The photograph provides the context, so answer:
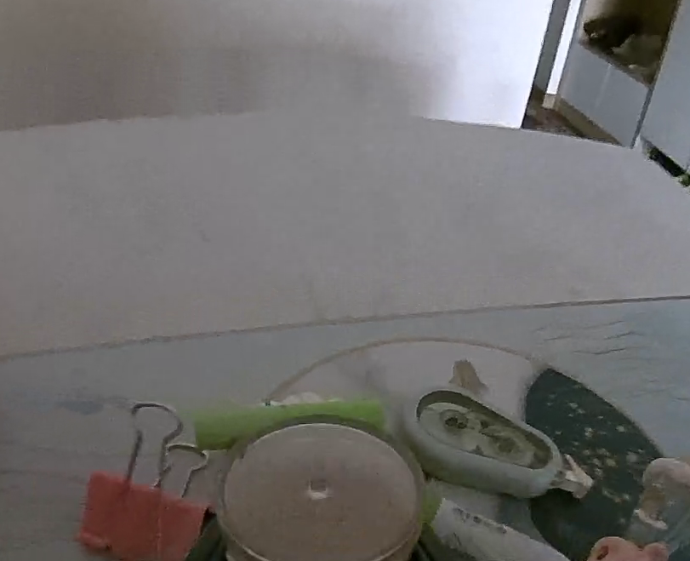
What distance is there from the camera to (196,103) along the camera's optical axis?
1.204 meters

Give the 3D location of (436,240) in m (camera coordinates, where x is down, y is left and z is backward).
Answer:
(-0.029, -0.065, -0.449)

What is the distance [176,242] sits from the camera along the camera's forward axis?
1.327 ft

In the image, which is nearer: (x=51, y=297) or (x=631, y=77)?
(x=51, y=297)

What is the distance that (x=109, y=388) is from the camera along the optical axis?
0.982 feet

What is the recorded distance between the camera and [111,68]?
110.2 cm

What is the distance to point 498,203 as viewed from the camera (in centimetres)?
50.8

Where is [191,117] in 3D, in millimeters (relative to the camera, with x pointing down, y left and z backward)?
(-152, 139, -564)

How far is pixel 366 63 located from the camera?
4.130 feet

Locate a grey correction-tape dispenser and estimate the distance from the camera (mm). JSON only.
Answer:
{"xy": [485, 443], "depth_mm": 286}

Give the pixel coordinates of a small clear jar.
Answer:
(322, 540)

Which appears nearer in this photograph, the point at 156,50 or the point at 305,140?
the point at 305,140

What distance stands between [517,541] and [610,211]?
1.262 ft

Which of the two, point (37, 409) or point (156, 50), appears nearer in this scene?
point (37, 409)

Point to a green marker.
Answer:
(284, 417)

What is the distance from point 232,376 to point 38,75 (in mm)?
1004

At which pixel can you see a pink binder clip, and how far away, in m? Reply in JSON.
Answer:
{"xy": [139, 512], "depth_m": 0.226}

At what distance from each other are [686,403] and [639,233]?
0.677ft

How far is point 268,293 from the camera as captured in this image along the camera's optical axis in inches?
14.77

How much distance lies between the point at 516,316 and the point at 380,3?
979 millimetres

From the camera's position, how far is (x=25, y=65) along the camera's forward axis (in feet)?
3.399
